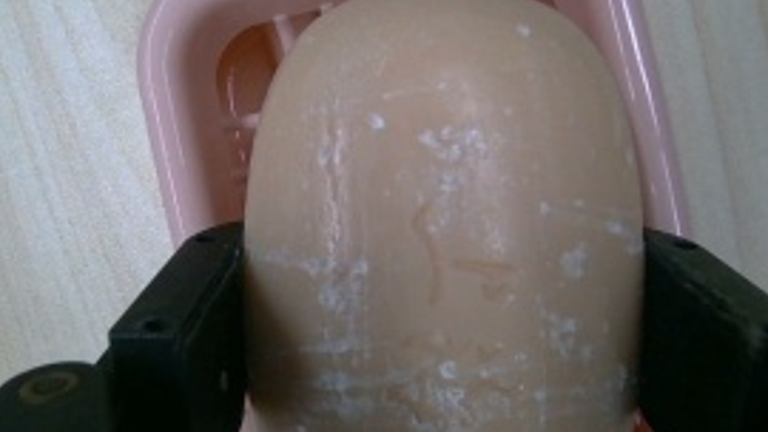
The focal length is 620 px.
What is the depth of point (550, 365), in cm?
7.3
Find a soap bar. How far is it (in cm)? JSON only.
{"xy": [445, 214], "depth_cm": 7.1}
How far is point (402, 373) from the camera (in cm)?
7.2
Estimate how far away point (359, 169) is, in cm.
7.3
